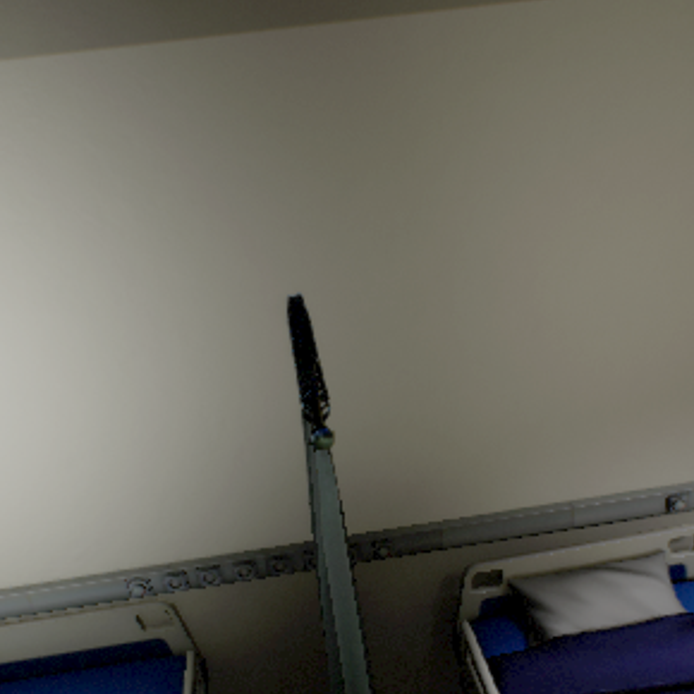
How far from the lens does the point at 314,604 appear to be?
9.28 ft

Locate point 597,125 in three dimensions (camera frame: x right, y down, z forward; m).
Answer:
(0.74, -0.61, 2.41)

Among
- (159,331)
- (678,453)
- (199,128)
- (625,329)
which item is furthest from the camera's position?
(678,453)

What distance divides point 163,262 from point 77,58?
21.4 inches

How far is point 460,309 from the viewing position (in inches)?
99.7

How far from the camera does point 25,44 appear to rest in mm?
2188

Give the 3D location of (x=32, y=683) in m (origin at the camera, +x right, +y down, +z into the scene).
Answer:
(-1.17, 1.25, 2.68)

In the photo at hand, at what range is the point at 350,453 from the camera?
2646 mm

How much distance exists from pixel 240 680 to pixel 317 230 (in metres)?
1.78

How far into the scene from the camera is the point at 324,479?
1.74 meters

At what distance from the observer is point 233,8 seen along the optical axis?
2.22 meters

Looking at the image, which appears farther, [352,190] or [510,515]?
[510,515]

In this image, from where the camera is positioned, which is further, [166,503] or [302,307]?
[166,503]

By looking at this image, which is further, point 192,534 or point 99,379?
point 192,534

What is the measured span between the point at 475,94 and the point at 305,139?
0.50 m

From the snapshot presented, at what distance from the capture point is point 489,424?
267 cm

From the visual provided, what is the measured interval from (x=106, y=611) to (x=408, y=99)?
6.49 feet

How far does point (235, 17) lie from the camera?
2.22 m

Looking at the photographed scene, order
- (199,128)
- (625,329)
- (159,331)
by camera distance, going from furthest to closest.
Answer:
(625,329) > (159,331) > (199,128)

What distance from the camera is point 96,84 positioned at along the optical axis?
223 cm

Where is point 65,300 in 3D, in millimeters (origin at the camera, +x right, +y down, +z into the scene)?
(-837, -115, 2386)

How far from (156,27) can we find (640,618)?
2.33 metres

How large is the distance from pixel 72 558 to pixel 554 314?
1.86 metres
